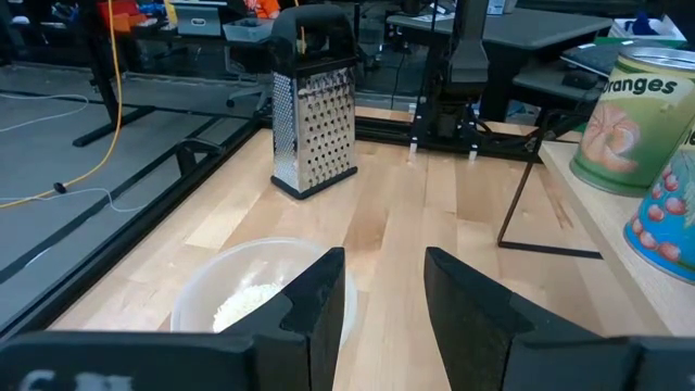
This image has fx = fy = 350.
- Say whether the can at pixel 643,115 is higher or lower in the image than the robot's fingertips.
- Higher
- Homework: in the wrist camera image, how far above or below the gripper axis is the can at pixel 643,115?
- 2.7 centimetres up
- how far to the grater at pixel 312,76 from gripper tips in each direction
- 6.0 centimetres left / 5.0 centimetres up / 37.2 centimetres forward
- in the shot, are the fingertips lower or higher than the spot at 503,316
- Higher
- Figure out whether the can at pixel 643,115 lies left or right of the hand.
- Right
